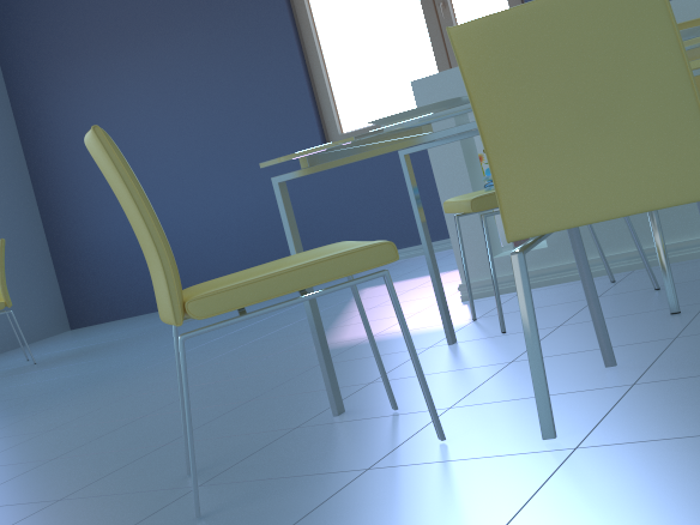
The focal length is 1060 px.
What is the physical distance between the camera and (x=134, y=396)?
356cm

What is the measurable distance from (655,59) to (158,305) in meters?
0.96

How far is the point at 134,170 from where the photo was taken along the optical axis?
7.27 m

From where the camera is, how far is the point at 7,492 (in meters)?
2.52

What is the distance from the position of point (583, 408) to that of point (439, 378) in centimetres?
64

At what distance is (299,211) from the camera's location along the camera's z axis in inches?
263

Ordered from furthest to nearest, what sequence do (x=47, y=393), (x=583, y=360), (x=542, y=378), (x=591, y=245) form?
1. (x=47, y=393)
2. (x=591, y=245)
3. (x=583, y=360)
4. (x=542, y=378)

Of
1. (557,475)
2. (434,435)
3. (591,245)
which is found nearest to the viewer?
(557,475)

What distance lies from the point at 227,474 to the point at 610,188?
96 centimetres

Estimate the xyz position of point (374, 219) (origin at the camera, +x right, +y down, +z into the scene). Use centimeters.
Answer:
(15, -26, 642)

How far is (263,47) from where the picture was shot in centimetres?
658

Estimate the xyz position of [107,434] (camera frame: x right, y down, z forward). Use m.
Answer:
(-0.67, 0.47, 2.95)

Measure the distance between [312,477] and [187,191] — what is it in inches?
209

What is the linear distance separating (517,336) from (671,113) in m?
1.27

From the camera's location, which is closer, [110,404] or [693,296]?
[693,296]

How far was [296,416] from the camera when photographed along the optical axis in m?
2.52

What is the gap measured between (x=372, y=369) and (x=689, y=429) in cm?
133

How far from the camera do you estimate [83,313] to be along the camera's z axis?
7746mm

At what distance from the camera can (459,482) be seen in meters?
1.67

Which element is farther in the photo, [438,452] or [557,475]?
[438,452]

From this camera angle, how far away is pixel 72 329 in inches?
308

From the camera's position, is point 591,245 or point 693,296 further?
point 591,245

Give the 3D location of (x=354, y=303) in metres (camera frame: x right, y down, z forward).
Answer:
(0.02, 0.18, 4.63)
